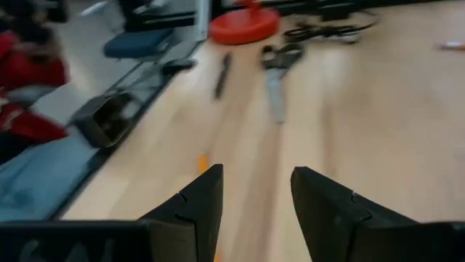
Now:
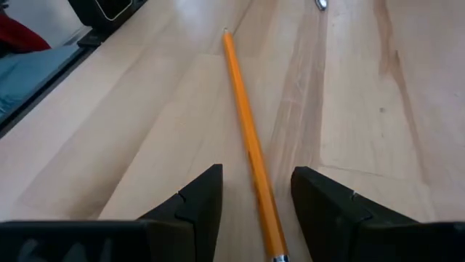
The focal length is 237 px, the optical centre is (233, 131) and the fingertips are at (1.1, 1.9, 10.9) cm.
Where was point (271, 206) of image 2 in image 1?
out of view
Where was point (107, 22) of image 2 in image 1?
[109, 147]
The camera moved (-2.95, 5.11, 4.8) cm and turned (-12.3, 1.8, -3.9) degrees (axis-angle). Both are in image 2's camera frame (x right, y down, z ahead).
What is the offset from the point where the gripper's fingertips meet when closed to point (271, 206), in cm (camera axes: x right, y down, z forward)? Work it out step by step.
In image 1: out of view, so can't triangulate
Estimated depth ≈ 10.1 cm
Right of the camera = (x - centre x) * depth / focal length = (271 - 233) * 10.1 / 237 = 1.6 cm
Down from the camera = (y - centre y) * depth / focal length = (206 - 131) * 10.1 / 237 = 3.2 cm
From the fingertips = (right, down, depth) - fingertips = (1.6, 3.2, 10.1) - (1.1, 1.9, 10.9) = (0.5, 1.3, -0.8) cm
Is that point where the fingertips would close? yes
